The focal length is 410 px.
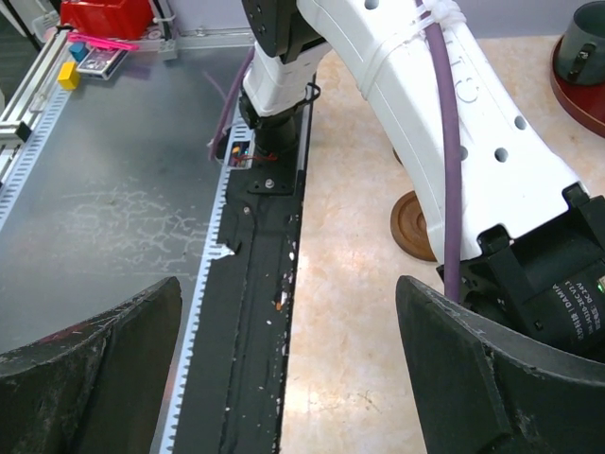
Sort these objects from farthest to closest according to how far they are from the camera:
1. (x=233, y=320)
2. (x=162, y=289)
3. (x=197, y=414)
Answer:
(x=233, y=320), (x=197, y=414), (x=162, y=289)

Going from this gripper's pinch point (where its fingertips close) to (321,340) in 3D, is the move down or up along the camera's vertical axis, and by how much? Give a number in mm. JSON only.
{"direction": "down", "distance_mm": 115}

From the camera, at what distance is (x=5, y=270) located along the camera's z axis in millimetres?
585

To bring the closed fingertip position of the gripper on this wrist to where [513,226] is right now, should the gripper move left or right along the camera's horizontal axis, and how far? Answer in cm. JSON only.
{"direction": "right", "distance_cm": 9.8}

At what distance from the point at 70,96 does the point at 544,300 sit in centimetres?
86.4

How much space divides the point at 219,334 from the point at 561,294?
1.334ft

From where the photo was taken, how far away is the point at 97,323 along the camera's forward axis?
0.316 feet

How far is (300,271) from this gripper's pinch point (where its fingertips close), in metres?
0.40

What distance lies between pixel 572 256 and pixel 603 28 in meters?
0.64

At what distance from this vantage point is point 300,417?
45.1 centimetres

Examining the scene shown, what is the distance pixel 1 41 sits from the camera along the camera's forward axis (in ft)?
7.88

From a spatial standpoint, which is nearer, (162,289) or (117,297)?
(162,289)

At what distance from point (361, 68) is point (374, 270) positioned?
13.70 inches

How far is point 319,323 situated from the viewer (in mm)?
503

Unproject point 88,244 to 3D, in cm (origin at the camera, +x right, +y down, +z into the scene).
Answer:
(-31.3, 2.6, 59.2)

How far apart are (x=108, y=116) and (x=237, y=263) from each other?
405mm

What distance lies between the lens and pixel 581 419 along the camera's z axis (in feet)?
0.18

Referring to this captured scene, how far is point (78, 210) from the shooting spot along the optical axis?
2.058ft

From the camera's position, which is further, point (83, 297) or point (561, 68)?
point (561, 68)

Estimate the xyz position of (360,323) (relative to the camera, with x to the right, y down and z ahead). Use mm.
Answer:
(71, 118, 498)

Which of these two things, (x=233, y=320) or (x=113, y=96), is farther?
(x=113, y=96)

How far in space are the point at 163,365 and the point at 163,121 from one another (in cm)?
65.7

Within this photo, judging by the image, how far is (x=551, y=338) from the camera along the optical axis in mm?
170

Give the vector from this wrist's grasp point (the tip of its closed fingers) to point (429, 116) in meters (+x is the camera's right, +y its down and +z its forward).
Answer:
(0.065, -0.073, 0.043)

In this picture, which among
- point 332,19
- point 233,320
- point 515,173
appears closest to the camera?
point 515,173

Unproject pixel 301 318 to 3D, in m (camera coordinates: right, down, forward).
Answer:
(-0.002, 0.114, 0.510)

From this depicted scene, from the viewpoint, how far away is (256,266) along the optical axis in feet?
1.80
